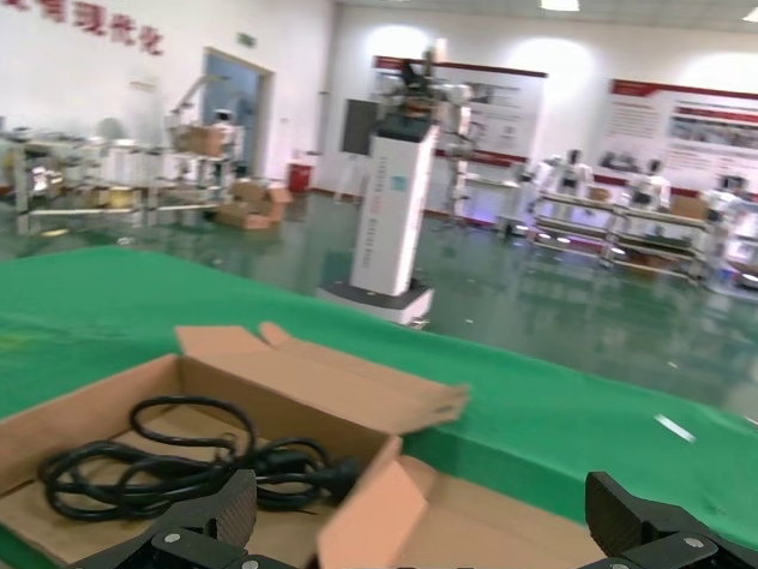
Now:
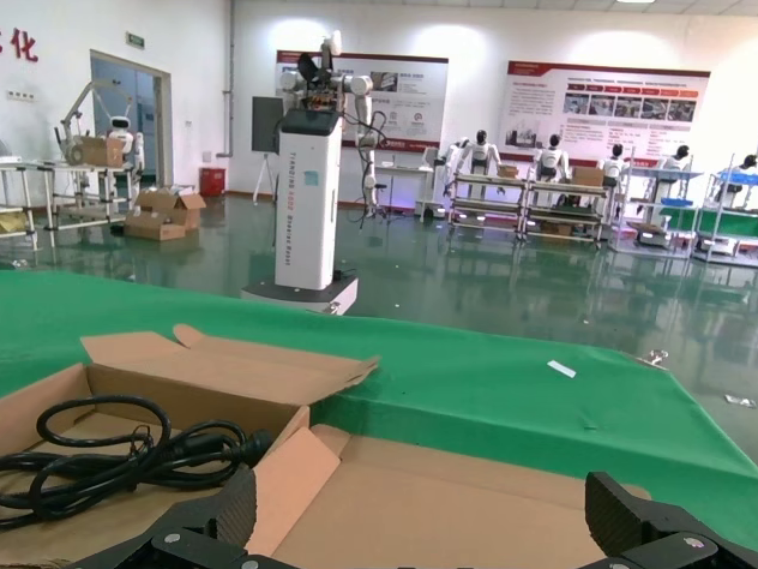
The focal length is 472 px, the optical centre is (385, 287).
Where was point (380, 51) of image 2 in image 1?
[478, 61]
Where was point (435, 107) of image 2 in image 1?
[528, 122]
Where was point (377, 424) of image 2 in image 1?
[466, 464]
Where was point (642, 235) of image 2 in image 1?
[744, 277]
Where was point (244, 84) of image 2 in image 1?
[340, 87]
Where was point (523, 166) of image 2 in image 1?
[615, 190]
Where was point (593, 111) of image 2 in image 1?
[701, 137]
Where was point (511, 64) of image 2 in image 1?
[615, 82]
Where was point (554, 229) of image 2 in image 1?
[643, 260]
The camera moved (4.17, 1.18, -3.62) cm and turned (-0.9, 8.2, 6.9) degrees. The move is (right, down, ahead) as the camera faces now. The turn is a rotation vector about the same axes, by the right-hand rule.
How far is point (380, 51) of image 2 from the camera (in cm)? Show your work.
In image 1: (478, 61)
Lens distortion: small
Corrected for the turn = (478, 61) rotated by (0.9, -8.2, -6.9) degrees = (382, 50)
Disparity in x = 382 - 380 = 2 px, too small to triangulate
Estimated depth ≈ 619.4 cm
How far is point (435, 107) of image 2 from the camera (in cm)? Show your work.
In image 1: (528, 122)
Lens distortion: small
Corrected for the turn = (528, 122) rotated by (0.9, -8.2, -6.9) degrees = (437, 107)
Disparity in x = 437 - 435 = 2 px, too small to triangulate
Estimated depth ≈ 624.5 cm
